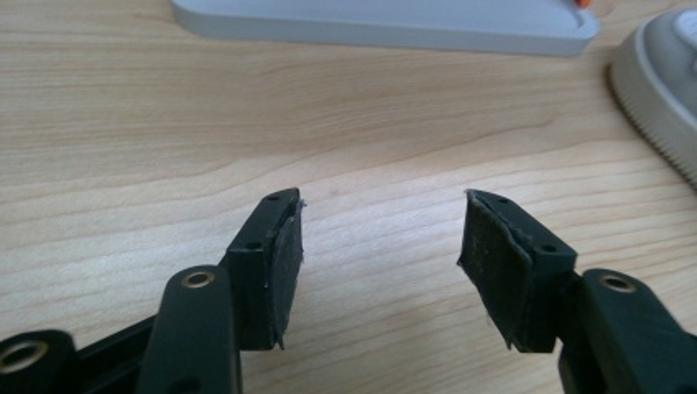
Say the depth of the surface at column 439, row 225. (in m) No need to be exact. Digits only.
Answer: 0.14
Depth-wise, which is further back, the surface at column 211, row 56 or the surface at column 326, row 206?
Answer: surface at column 211, row 56
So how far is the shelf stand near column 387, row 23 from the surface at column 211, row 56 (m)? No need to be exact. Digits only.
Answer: 0.09
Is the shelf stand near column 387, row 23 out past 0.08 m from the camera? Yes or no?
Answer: Yes.
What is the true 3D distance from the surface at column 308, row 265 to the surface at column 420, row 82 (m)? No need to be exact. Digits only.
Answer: 0.11
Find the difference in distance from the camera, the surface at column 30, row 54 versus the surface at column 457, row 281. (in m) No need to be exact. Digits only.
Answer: 0.02
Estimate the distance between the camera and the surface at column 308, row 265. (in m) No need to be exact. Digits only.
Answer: 0.12
